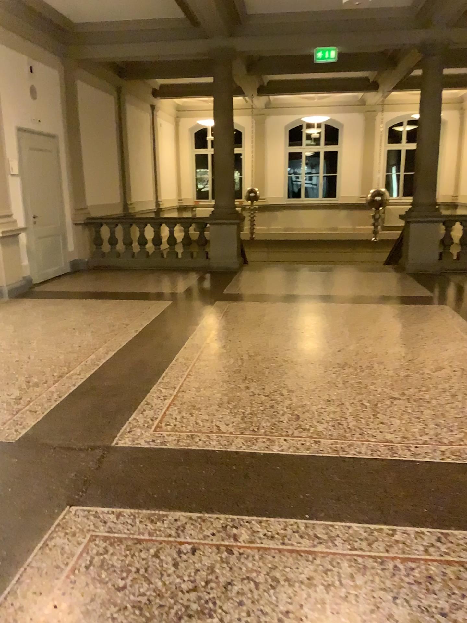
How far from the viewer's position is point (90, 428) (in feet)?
9.96

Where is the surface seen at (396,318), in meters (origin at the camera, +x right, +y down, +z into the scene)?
(1.58, 0.14, 4.99)

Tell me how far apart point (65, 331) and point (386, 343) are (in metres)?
2.95

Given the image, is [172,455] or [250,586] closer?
[250,586]

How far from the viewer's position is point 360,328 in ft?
15.6

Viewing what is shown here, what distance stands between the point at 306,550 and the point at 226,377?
1.88 meters

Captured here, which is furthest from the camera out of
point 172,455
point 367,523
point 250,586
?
point 172,455

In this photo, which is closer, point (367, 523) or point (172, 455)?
point (367, 523)

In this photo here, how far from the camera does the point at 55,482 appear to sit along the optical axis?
8.13 ft

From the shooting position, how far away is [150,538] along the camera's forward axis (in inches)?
81.7

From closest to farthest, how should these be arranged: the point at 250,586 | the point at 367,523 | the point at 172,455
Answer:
the point at 250,586 < the point at 367,523 < the point at 172,455

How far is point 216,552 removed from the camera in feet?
6.57

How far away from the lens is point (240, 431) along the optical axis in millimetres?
2992

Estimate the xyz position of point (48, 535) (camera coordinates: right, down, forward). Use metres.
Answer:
(-0.74, 0.93, 2.10)

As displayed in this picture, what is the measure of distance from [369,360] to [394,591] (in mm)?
2407

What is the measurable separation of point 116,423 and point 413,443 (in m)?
1.69

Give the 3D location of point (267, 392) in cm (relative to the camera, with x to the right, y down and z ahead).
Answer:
(24, 60, 355)

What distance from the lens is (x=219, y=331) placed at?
481cm

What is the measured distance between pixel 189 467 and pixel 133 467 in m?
0.28

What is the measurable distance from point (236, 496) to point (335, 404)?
1.20m

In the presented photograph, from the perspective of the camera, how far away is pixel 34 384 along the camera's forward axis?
3.72 meters

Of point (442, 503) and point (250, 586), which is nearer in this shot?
point (250, 586)

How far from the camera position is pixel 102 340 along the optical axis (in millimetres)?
4637
